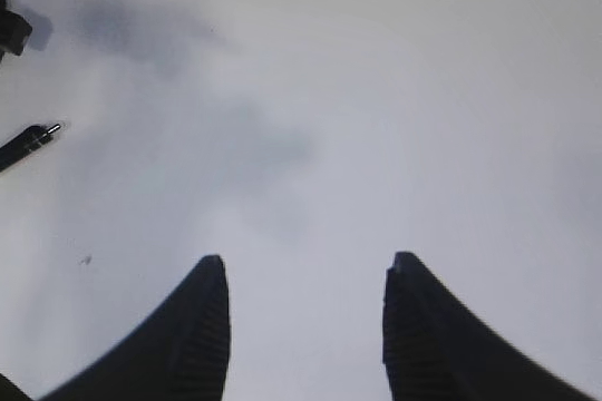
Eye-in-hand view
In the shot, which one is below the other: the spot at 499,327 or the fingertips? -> The spot at 499,327 appears below the fingertips in the shot.
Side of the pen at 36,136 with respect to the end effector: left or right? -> Confirmed: left.
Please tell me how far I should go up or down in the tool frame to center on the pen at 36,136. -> Move 7.3 centimetres down.
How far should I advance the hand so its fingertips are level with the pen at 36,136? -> 25.8 centimetres from the fingertips.
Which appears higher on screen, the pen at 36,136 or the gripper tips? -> The pen at 36,136 is higher in the photo.
